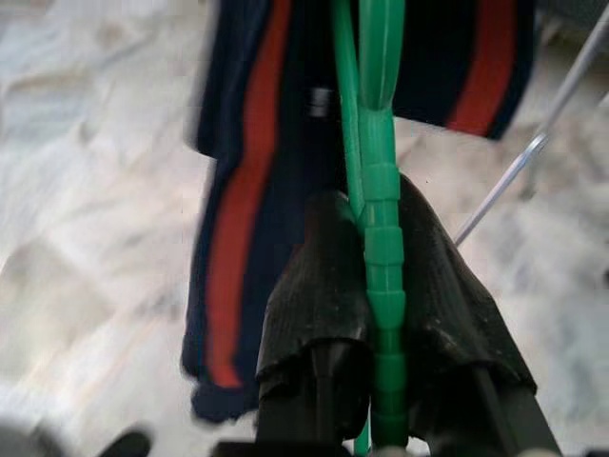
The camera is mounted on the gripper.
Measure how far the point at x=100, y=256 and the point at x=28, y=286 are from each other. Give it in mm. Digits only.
162
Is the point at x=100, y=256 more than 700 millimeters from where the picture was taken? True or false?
true
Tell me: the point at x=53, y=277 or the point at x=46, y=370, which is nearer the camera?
point at x=46, y=370
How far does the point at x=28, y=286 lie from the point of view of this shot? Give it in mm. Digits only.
879
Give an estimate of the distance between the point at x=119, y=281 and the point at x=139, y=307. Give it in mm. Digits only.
88
